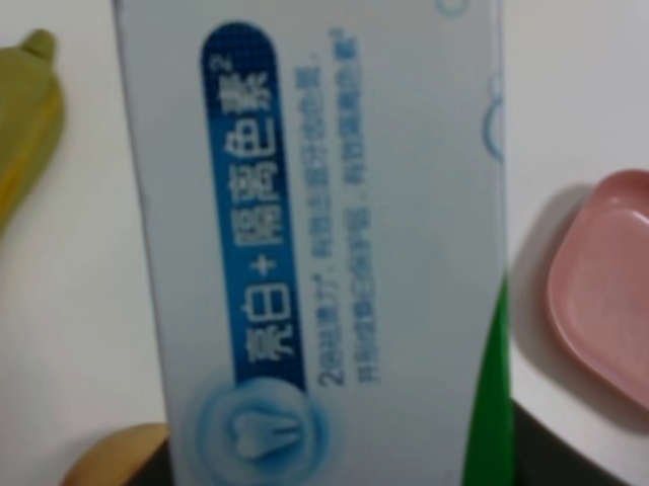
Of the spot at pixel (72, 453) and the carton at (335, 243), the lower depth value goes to the carton at (335, 243).
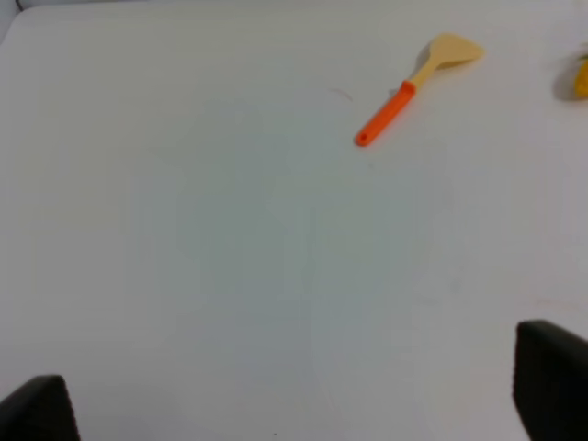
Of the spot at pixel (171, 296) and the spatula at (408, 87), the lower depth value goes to the spot at pixel (171, 296).
